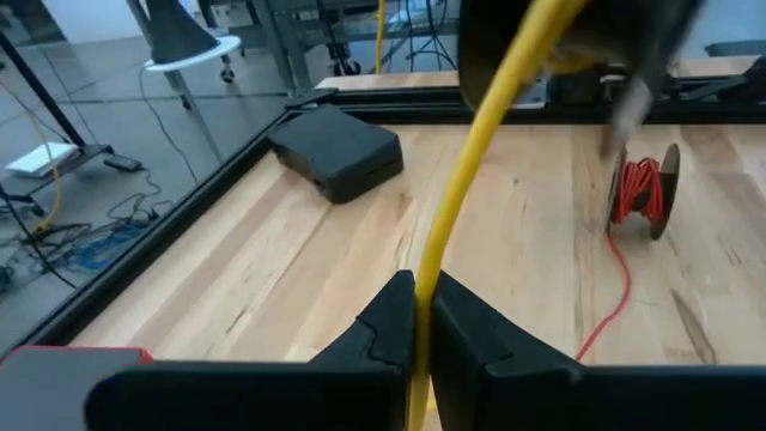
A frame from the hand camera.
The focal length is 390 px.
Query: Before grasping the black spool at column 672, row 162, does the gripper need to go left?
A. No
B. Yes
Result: A
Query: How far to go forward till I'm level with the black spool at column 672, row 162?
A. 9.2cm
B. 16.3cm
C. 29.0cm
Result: B
